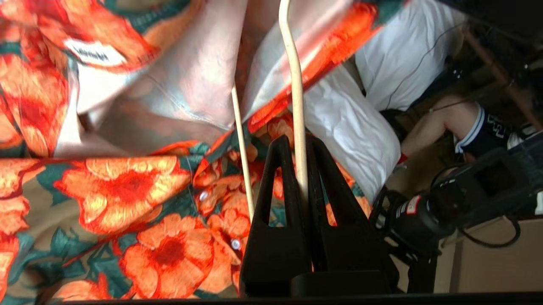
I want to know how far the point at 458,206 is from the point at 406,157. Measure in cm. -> Approx. 113.8 centimeters
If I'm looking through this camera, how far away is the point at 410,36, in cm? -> Approx. 112.1 centimeters
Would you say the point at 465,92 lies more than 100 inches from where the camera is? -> No
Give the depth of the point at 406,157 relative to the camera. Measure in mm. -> Approx. 1468 millimeters
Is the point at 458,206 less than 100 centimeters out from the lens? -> Yes
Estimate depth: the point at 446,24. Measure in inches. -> Approx. 47.6 inches
